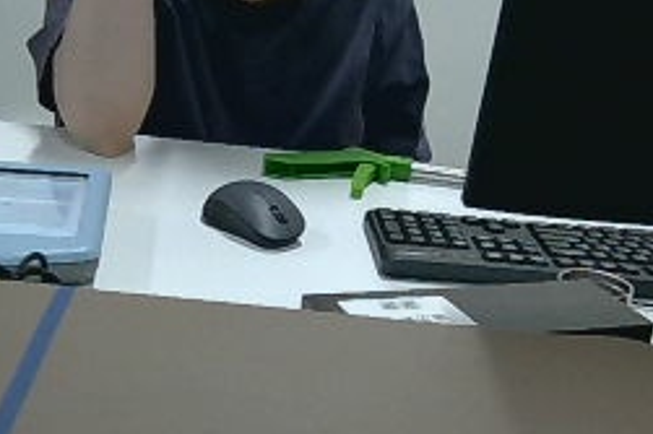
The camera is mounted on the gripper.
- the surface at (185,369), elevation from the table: 0.000 m.
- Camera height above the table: 0.273 m.
